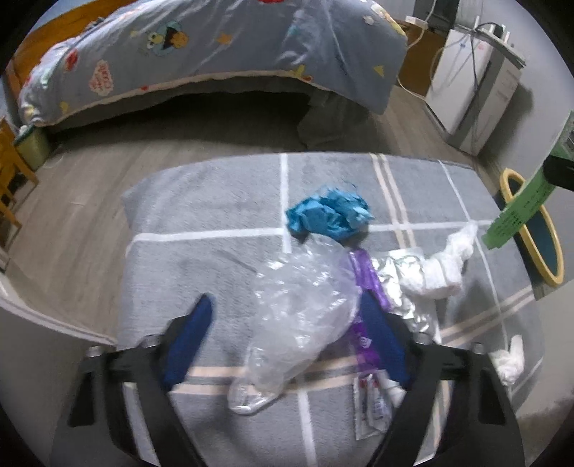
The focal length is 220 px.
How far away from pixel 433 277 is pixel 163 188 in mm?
277

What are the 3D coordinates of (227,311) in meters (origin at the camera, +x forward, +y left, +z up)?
(0.159, 0.046, -0.057)

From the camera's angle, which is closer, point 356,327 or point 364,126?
point 356,327

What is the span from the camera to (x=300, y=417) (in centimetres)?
12.2

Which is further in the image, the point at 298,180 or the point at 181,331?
the point at 298,180

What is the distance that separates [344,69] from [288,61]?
134mm

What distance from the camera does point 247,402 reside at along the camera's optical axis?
0.408 ft

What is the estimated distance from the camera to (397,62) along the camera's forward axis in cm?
36.4

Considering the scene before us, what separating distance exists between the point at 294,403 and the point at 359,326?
75 millimetres

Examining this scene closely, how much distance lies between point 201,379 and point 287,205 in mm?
171

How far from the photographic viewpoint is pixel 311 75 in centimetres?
41.3

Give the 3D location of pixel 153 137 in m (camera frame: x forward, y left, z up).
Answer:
(0.622, 0.476, 0.353)

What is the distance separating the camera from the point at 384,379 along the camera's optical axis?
4.87 inches

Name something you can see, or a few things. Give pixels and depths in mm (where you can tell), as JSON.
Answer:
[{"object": "foil blister", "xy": [398, 290], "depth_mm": 165}, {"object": "sachet", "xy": [369, 406], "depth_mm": 120}, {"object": "grey rug", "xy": [215, 222], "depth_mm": 197}, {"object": "purple tube", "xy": [369, 280], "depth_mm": 153}, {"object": "blue crumpled wad", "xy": [328, 213], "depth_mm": 180}, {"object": "crumpled clear plastic bag", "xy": [304, 316]}]

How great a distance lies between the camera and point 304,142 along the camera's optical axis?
61.4 centimetres

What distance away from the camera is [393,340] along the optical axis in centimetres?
7.3

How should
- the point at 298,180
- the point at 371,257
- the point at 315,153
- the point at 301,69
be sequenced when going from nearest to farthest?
the point at 371,257 < the point at 298,180 < the point at 315,153 < the point at 301,69

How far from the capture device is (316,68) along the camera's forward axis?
396mm
